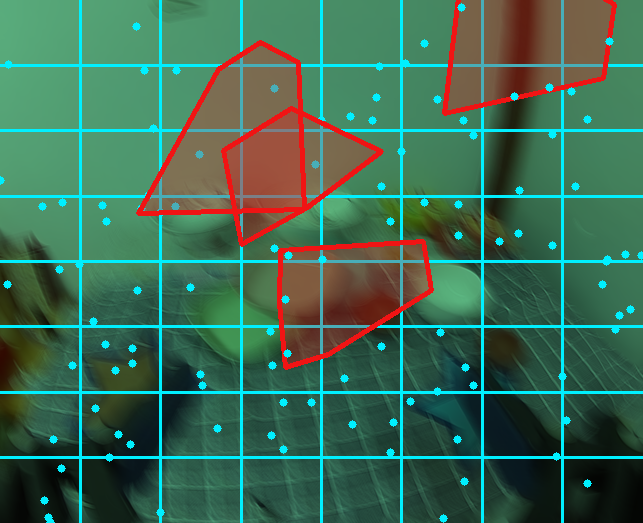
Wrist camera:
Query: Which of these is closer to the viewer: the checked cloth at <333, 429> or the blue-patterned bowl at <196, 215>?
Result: the checked cloth
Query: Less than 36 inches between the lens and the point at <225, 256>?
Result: yes
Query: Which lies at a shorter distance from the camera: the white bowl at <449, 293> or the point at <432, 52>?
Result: the white bowl at <449, 293>
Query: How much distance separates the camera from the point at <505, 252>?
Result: around 24.3 inches
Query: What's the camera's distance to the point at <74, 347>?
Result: around 14.0 inches
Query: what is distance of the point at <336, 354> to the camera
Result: around 14.8 inches
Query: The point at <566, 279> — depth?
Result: around 23.1 inches
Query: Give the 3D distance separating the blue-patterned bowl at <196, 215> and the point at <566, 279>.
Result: around 34.6 inches
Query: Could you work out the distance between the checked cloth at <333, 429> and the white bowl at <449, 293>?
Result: around 11.4 inches
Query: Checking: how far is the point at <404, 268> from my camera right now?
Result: around 22.1 inches
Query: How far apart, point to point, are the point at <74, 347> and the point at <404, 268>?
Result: around 22.8 inches
